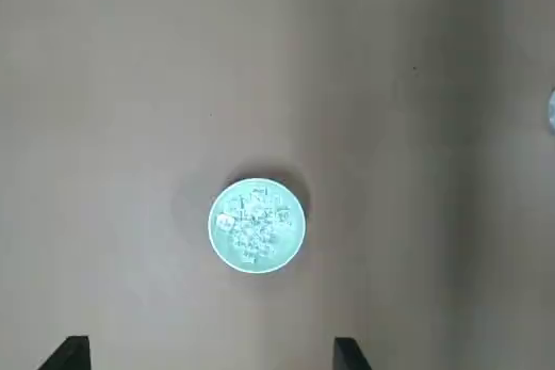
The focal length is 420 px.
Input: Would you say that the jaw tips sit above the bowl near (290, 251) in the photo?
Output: no
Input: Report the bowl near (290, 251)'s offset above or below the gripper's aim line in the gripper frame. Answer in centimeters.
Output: down: 6.5
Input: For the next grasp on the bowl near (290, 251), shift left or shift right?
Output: right
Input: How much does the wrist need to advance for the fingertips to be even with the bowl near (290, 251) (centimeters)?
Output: 43.7
